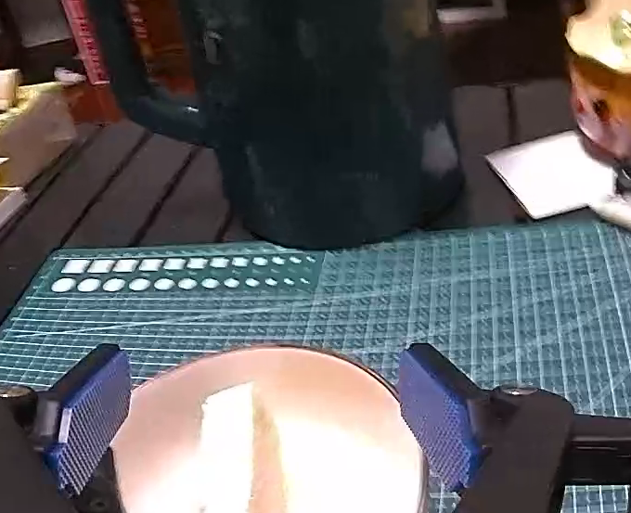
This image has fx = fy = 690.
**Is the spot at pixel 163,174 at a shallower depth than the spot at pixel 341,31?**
Nope.

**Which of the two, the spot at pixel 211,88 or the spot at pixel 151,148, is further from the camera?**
The spot at pixel 151,148.

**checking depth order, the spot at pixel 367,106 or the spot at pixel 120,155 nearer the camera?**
The spot at pixel 367,106.

